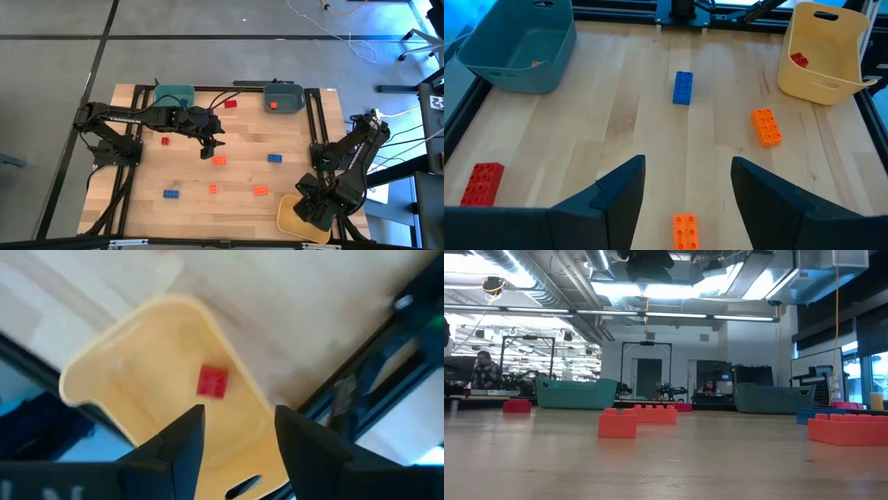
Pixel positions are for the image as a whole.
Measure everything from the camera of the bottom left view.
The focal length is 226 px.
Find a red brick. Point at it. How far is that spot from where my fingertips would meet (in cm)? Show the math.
Where the fingertips would meet: pixel (242, 413), depth ≈ 10.9 cm
Red brick: pixel (211, 382), depth ≈ 24.9 cm
Ahead = object depth − fingertip depth = 24.9 − 10.9 = 14.0 cm
Right of the fingertips ≈ -2.1 cm
Down from the fingertips ≈ -1.0 cm
Total distance = √(ahead² + right² + down²) = √(14.0² + (-2.1)² + (-1.0)²) = 14.2 cm
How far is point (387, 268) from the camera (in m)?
0.238
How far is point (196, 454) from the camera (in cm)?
8.1
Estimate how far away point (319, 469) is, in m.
0.072
